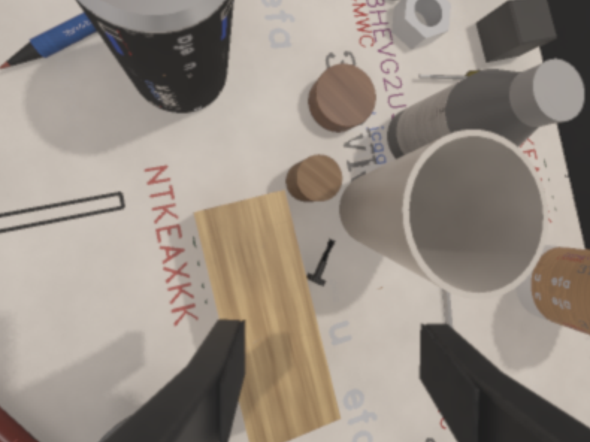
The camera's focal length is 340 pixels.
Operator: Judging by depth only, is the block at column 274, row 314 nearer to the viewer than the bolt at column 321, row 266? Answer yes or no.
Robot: yes
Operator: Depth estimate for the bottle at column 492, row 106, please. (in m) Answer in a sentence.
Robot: In this image, the depth of the bottle at column 492, row 106 is roughly 0.17 m.
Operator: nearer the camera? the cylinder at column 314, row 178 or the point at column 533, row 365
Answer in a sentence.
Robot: In the comparison between the cylinder at column 314, row 178 and the point at column 533, row 365, the closer to the camera is the cylinder at column 314, row 178.
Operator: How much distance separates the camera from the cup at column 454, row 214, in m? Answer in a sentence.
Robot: The camera is separated from the cup at column 454, row 214 by 0.22 m.
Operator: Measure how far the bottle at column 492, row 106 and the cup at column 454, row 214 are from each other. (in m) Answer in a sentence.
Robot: A string stretched from the bottle at column 492, row 106 to the cup at column 454, row 214 would measure 0.07 m.
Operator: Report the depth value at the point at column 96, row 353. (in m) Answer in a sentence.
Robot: The camera is separated from the point at column 96, row 353 by 0.23 m.
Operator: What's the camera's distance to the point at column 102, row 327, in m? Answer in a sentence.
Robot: The point at column 102, row 327 has a depth from the camera of 0.23 m.
